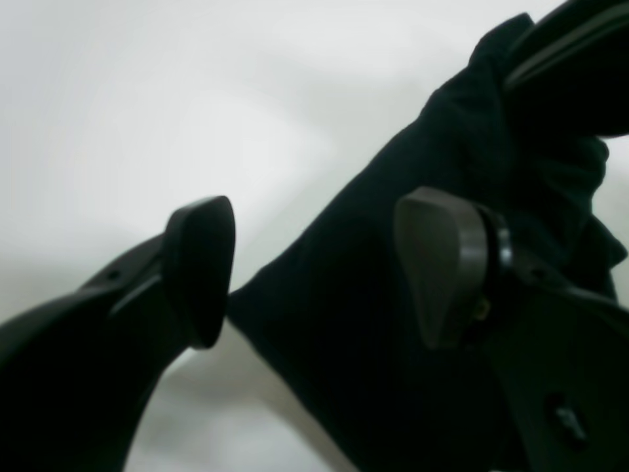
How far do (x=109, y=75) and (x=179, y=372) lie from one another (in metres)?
0.215

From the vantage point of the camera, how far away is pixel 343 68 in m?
0.247

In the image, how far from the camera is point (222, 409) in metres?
0.199

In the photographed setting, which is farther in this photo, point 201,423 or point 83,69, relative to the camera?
point 83,69

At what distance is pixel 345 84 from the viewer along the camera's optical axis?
0.801 ft

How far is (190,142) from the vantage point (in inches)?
9.61

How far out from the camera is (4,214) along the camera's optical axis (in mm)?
242

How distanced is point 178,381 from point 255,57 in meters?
0.219

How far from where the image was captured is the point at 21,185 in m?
0.247

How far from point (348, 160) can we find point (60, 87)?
218 mm

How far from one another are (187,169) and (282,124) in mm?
70

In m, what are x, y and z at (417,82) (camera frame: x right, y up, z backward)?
(0.070, 0.104, -0.239)

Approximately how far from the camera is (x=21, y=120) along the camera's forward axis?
26.2cm

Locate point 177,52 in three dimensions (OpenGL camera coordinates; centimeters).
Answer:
(-10.0, 13.4, -26.5)

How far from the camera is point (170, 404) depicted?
20.1 centimetres

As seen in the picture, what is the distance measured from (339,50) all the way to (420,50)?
5.6 cm

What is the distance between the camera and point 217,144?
0.242 meters

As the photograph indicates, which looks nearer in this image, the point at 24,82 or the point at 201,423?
the point at 201,423

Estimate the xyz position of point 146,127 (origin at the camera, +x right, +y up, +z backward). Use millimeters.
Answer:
(-115, 74, -251)

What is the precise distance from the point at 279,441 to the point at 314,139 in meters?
0.180
